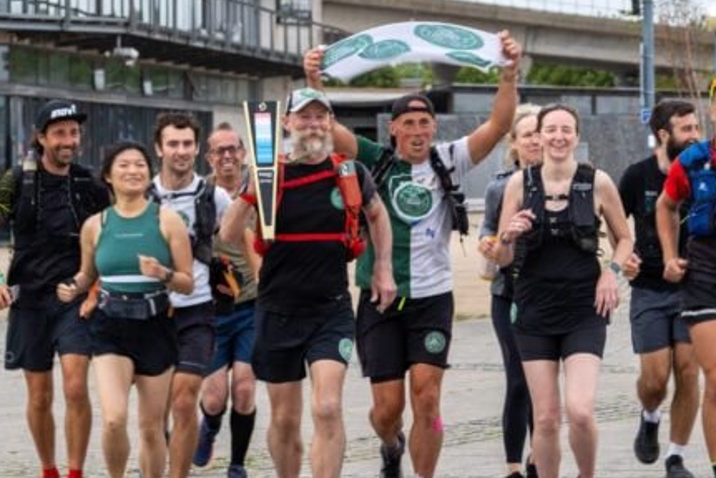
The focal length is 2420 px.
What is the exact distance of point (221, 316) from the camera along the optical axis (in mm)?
11707

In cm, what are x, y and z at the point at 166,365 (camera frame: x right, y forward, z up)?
(-80, 1022, -54)

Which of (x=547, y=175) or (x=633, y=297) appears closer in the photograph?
(x=547, y=175)

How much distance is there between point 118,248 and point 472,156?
1545 millimetres

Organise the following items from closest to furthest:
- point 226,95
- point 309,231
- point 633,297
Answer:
point 309,231 → point 633,297 → point 226,95

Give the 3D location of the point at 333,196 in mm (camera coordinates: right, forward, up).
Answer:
(-99, 9589, 168)

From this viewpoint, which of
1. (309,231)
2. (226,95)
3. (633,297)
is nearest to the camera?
(309,231)

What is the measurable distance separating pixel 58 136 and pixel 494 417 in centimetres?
511

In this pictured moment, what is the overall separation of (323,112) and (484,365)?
9.65 m

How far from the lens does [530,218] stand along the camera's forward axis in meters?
9.82

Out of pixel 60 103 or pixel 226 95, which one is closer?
pixel 60 103

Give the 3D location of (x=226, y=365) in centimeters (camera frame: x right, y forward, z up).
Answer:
(-64, 1185, -62)

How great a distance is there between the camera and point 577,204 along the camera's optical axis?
9.87 meters

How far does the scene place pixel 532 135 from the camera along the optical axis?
10841 millimetres

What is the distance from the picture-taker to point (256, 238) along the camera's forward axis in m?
9.70

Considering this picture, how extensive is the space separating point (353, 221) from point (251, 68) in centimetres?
5764

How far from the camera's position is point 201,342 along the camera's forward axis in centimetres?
1082

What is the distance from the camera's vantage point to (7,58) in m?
51.5

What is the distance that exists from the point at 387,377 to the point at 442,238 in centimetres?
63

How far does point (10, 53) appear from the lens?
51.6 m

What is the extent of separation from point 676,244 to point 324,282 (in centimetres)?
177

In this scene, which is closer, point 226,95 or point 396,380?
point 396,380

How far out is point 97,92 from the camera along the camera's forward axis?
55.7 m
